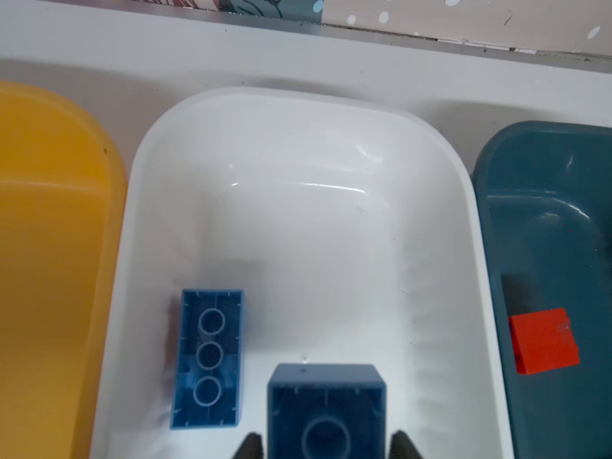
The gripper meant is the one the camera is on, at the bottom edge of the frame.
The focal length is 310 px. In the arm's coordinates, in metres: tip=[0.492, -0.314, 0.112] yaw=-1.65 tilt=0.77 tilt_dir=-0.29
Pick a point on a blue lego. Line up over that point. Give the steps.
Blue lego: pixel (323, 400)
Spot straight below the gripper: (321, 448)
Offset right in the image ≈ -0.002 m
Offset up in the image ≈ 0.015 m
Image right, in the arm's axes = (cos(yaw), sin(yaw)) = (cos(-1.65), sin(-1.65)) = (-0.079, -0.997)
Image up, in the arm's axes = (-sin(yaw), cos(yaw)) = (0.997, -0.079)
Move = offset right * image right + offset up * image up = -0.002 * (-0.079, -0.997) + 0.015 * (0.997, -0.079) = (0.015, 0.001) m
Target = tip + move = (0.492, -0.314) + (0.015, 0.001) = (0.507, -0.313) m
Length of the move = sqrt(0.015^2 + 0.001^2) = 0.015 m
Lined up already (within 0.02 m)? 0.015 < 0.02, so yes
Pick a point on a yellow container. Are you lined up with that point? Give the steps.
Yellow container: pixel (4, 185)
Spot straight below the gripper: (321, 448)
Offset right in the image ≈ -0.164 m
Offset up in the image ≈ 0.114 m
Image right, in the arm's axes = (cos(yaw), sin(yaw)) = (cos(-1.65), sin(-1.65)) = (-0.079, -0.997)
Image up, in the arm's axes = (-sin(yaw), cos(yaw)) = (0.997, -0.079)
Move = offset right * image right + offset up * image up = -0.164 * (-0.079, -0.997) + 0.114 * (0.997, -0.079) = (0.127, 0.155) m
Target = tip + move = (0.492, -0.314) + (0.127, 0.155) = (0.619, -0.159) m
Length of the move = sqrt(0.127^2 + 0.155^2) = 0.200 m
Lined up (within 0.02 m)? 0.200 >= 0.02, so no
